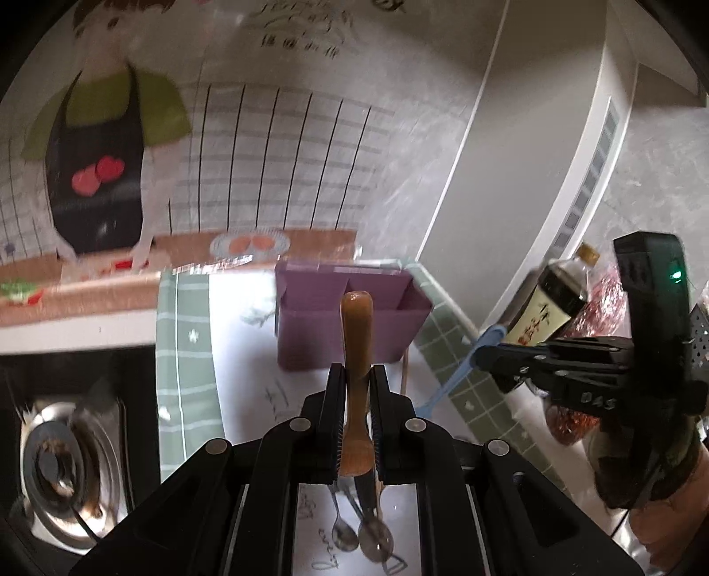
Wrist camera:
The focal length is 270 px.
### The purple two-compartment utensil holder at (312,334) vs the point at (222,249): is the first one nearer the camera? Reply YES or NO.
YES

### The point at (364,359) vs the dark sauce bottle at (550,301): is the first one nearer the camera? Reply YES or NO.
YES

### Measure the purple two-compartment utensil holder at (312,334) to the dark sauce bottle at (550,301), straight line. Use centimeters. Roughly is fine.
32 cm

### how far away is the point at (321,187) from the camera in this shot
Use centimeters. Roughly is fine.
35 cm

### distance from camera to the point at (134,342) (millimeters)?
280 mm

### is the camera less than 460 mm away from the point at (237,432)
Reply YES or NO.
YES

